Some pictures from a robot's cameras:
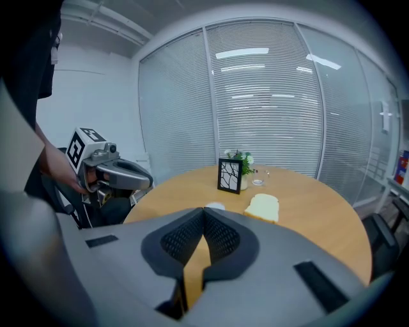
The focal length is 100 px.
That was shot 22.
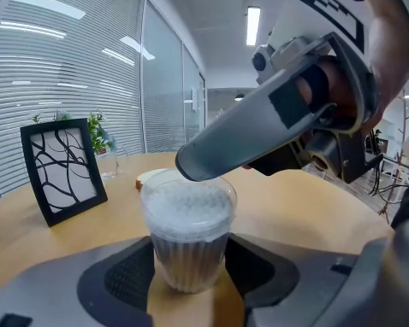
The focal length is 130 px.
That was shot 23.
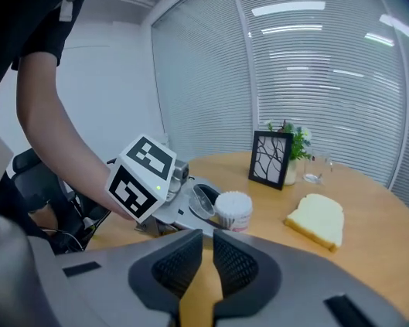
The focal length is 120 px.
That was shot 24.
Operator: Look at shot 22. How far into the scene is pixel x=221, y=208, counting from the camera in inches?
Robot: 9.8 inches or so.
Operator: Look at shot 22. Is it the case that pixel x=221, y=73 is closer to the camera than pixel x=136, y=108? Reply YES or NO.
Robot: YES
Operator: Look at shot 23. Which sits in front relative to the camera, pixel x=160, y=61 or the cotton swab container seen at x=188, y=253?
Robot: Looks like the cotton swab container seen at x=188, y=253.
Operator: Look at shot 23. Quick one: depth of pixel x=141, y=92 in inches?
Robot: Roughly 38.3 inches from the viewpoint.
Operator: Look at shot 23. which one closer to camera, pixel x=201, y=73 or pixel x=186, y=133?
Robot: Pixel x=186, y=133 is nearer.
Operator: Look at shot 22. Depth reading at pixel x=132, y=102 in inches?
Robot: Its depth is about 42.2 inches.
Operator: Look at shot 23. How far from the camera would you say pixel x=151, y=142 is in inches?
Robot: About 47.0 inches from the camera.
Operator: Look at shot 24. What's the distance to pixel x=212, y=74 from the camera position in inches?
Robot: Approximately 32.6 inches.
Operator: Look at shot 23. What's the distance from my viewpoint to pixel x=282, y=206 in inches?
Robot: Estimated at 8.0 inches.
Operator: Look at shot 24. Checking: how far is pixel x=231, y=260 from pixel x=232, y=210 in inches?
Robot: About 3.2 inches apart.
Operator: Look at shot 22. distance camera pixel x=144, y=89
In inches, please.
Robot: Close to 40.7 inches.
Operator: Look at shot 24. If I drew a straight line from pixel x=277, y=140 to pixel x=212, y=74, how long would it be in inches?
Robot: roughly 33.8 inches
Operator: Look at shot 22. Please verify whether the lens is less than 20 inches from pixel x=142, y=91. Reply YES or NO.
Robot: NO
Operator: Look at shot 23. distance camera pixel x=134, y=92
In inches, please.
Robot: It's about 35.0 inches away.
